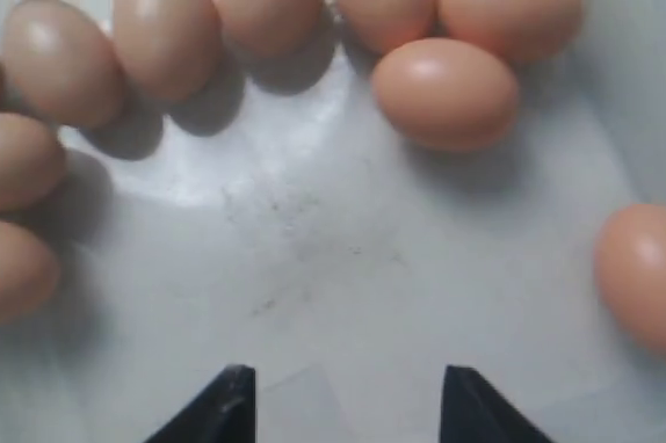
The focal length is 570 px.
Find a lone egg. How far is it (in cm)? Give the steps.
Position in the image: (663, 280)
Edges: (660, 207), (660, 353)
Span in the image = 353 - 207 = 146 px
Physical span ~ 5.0 cm
Distance = focal length * physical span / span in the image = 570 * 5.0 / 146 = 19.5 cm
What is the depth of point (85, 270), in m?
0.251
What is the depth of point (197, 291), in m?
0.247
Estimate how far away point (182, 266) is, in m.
0.249
